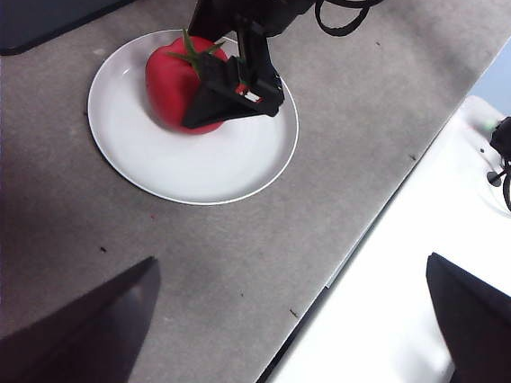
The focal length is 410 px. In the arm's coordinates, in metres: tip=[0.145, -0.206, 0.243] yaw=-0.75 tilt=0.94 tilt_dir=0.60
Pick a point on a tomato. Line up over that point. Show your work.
Tomato: pixel (171, 87)
Where the gripper would land: (214, 357)
Offset right in the picture: about -0.060 m
Offset up in the picture: about 0.187 m
Picture right, in the arm's axes = (cos(yaw), sin(yaw)) = (cos(-0.75), sin(-0.75)) = (0.732, -0.682)
Picture up, in the arm's axes = (-sin(yaw), cos(yaw)) = (0.682, 0.732)
Move = offset right * picture right + offset up * picture up = -0.060 * (0.732, -0.682) + 0.187 * (0.682, 0.732) = (0.084, 0.178) m
Target = tip + move = (0.145, -0.206) + (0.084, 0.178) = (0.229, -0.028) m
Distance to move = sqrt(0.084^2 + 0.178^2) = 0.197 m
Already lined up (within 0.02 m)? 0.197 >= 0.02, so no
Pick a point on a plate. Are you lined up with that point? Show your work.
Plate: pixel (199, 163)
Where the gripper would land: (214, 357)
Offset right in the picture: about -0.031 m
Offset up in the picture: about 0.157 m
Picture right, in the arm's axes = (cos(yaw), sin(yaw)) = (cos(-0.75), sin(-0.75)) = (0.732, -0.682)
Picture up, in the arm's axes = (-sin(yaw), cos(yaw)) = (0.682, 0.732)
Move = offset right * picture right + offset up * picture up = -0.031 * (0.732, -0.682) + 0.157 * (0.682, 0.732) = (0.084, 0.136) m
Target = tip + move = (0.145, -0.206) + (0.084, 0.136) = (0.229, -0.070) m
Distance to move = sqrt(0.084^2 + 0.136^2) = 0.160 m
Lined up (within 0.02 m)? 0.160 >= 0.02, so no
